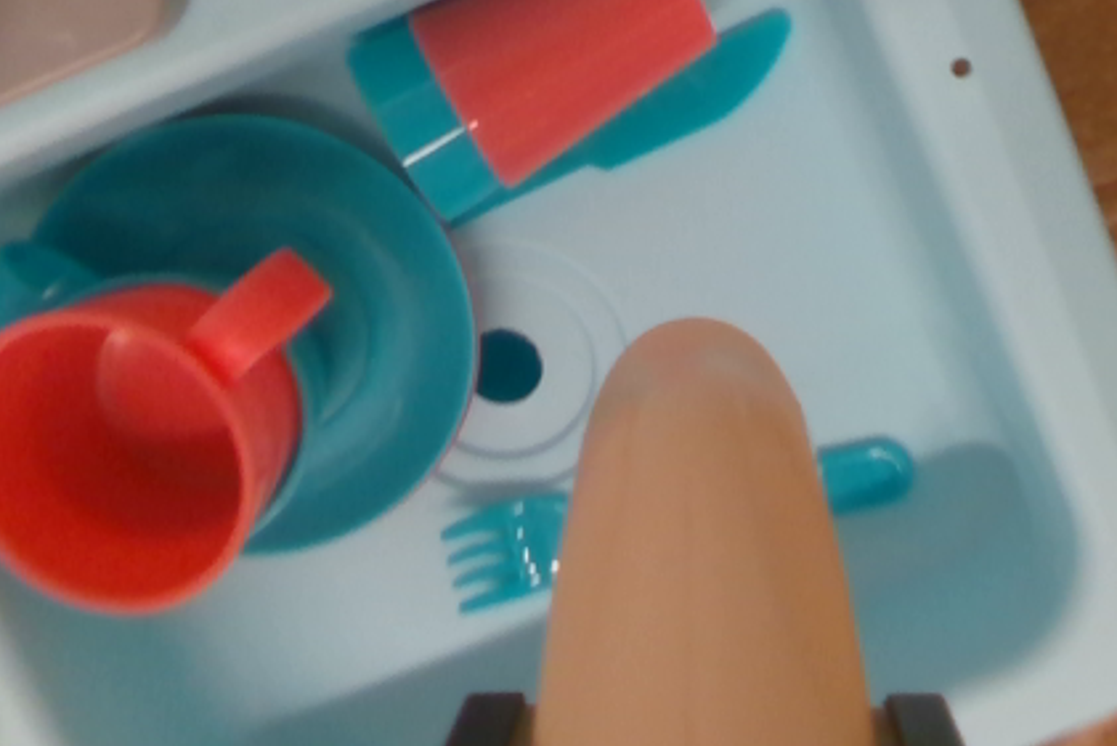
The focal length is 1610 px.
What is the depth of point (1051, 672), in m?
0.322
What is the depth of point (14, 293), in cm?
31.6
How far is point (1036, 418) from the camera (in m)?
0.314
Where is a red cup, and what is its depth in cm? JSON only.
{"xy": [126, 420], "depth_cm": 33.4}
